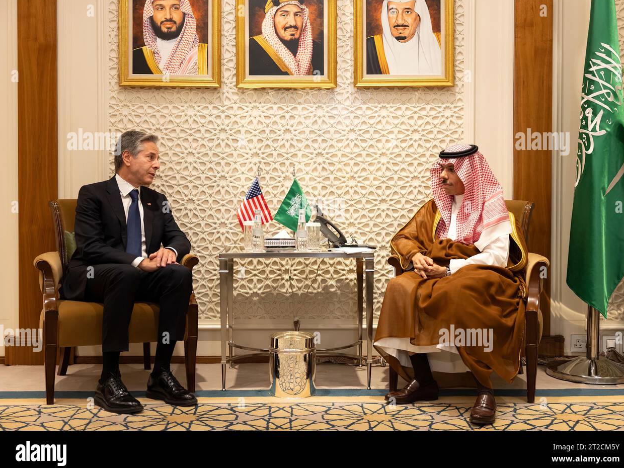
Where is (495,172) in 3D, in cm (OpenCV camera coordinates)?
(125, -42, 406)

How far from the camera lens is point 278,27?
13.2 feet

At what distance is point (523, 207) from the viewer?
3.72m

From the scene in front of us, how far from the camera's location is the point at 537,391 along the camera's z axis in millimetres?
3413

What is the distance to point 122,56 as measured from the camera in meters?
3.99

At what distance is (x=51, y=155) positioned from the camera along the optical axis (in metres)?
3.96

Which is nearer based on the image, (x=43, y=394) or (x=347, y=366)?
(x=43, y=394)

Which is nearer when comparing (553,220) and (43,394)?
(43,394)

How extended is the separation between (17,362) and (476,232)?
3071 millimetres

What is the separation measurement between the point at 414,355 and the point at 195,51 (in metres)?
2.44

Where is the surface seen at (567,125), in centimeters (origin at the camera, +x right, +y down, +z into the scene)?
(173, -73, 403)

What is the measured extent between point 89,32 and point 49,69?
0.36 metres

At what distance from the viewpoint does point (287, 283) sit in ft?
13.5

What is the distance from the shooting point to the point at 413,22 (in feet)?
13.2

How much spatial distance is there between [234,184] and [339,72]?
105 cm

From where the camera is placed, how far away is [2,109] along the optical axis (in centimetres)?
398

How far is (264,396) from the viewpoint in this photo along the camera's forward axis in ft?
11.0

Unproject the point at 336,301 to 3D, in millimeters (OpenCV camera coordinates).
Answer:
(172, 463, 4126)

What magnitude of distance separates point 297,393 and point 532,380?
1.27m

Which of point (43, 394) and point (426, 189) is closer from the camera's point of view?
point (43, 394)

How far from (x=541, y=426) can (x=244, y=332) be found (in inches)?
80.1
